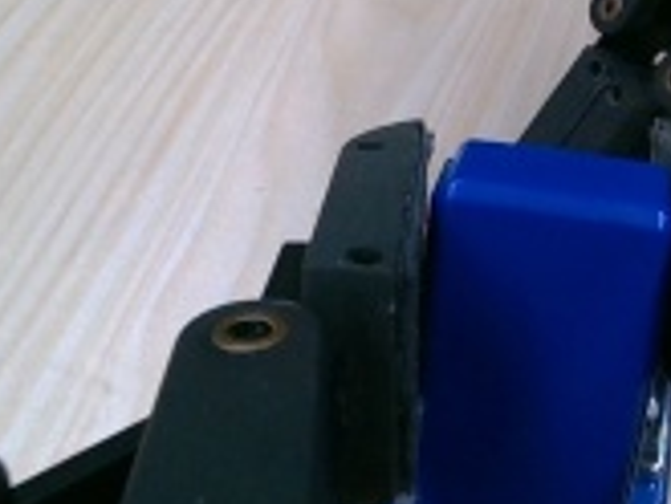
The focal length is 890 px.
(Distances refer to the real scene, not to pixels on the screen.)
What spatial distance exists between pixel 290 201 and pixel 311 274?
164mm

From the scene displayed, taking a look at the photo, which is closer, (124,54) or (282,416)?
(282,416)

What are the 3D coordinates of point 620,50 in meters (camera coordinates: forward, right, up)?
(0.153, 0.052, 0.037)

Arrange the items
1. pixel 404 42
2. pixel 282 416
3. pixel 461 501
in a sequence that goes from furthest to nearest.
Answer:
pixel 404 42, pixel 461 501, pixel 282 416

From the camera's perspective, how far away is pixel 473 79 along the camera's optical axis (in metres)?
0.249

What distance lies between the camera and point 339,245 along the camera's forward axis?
7.8cm

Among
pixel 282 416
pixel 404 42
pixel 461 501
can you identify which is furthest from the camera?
pixel 404 42

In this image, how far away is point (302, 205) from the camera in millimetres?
237

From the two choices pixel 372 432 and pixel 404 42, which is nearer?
pixel 372 432

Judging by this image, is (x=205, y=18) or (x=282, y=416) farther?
(x=205, y=18)

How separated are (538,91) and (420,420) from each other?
0.177 metres

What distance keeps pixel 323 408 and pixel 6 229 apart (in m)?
0.202

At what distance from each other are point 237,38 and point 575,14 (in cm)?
10.3

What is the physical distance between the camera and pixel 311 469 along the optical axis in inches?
2.32

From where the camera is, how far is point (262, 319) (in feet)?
0.245

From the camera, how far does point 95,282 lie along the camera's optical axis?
23.5 centimetres

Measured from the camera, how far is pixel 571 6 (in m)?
0.259

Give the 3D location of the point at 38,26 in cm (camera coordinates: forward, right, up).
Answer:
(28.9, -9.1, 7.1)

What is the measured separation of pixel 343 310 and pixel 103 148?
19.7 centimetres

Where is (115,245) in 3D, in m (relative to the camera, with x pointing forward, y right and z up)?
(0.240, -0.055, 0.002)

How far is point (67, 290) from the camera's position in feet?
0.772

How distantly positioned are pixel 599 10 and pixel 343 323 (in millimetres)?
103

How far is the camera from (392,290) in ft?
0.240
